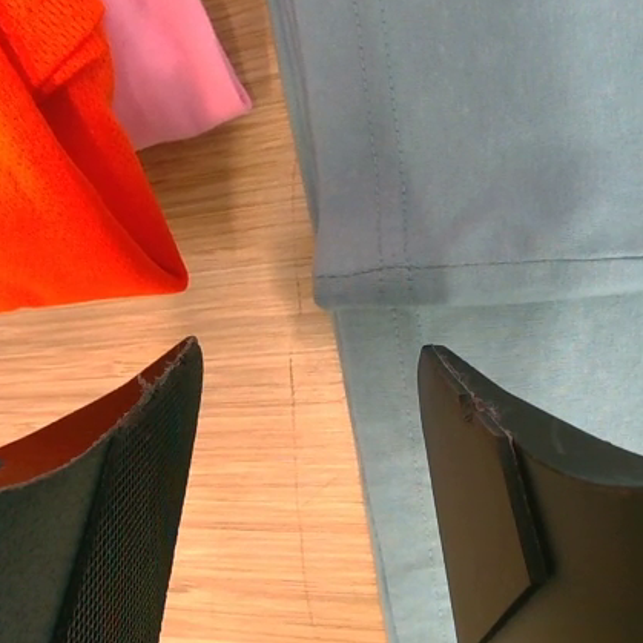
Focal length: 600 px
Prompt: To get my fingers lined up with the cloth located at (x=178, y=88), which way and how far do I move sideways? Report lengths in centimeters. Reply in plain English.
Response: With respect to the gripper tips, the lateral displacement of the cloth located at (x=178, y=88) is 3.4 cm to the left.

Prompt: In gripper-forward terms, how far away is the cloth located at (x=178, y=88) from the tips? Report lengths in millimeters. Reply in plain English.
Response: Projected onto the approach axis, the distance from the fingertips to the cloth located at (x=178, y=88) comes to 53 mm.

